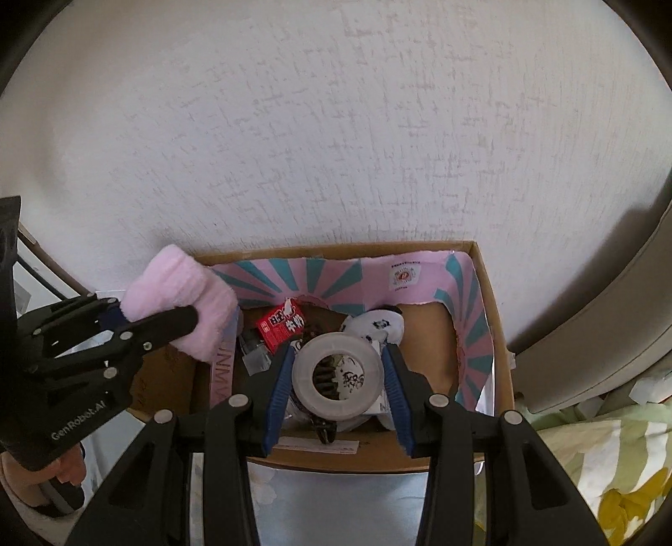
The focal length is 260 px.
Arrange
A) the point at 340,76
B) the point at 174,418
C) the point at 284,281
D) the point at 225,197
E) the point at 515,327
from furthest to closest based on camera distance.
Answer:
1. the point at 515,327
2. the point at 284,281
3. the point at 225,197
4. the point at 340,76
5. the point at 174,418

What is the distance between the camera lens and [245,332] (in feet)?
0.801

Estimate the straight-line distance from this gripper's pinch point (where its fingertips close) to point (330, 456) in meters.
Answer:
0.076

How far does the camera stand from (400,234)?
0.633 feet

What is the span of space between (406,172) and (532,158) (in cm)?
9.3

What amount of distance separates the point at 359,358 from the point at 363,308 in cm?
12.6

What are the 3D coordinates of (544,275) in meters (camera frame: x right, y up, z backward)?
(0.242, 0.011, -0.224)

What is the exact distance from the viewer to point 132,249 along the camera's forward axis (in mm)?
209

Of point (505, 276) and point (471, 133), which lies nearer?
point (471, 133)

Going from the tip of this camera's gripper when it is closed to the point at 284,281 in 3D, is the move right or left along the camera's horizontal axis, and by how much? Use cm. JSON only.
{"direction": "left", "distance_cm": 4.6}

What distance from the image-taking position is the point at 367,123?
121 millimetres

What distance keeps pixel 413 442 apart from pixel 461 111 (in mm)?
157

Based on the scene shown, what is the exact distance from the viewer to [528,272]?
0.222m

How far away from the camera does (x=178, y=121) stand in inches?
4.42

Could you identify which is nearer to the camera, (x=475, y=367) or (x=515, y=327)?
(x=475, y=367)

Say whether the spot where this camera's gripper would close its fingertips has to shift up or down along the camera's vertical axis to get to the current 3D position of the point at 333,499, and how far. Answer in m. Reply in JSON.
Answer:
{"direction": "down", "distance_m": 0.158}

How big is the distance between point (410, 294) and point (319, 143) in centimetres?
16.0

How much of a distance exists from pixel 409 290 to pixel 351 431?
0.137 metres

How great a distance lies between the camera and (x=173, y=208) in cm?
17.1

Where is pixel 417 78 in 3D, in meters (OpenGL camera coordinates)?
(0.042, 0.105, -0.095)

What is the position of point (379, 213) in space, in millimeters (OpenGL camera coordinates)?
(32, 51, -176)

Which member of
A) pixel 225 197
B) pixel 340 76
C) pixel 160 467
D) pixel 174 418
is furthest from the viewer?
pixel 225 197

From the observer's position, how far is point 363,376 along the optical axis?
11.5 centimetres

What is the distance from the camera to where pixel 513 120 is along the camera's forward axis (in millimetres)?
102

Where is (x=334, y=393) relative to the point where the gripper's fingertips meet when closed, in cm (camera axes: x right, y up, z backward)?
(-0.1, -1.5, 1.5)

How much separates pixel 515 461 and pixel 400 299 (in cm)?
20.1

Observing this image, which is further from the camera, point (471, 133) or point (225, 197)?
point (225, 197)
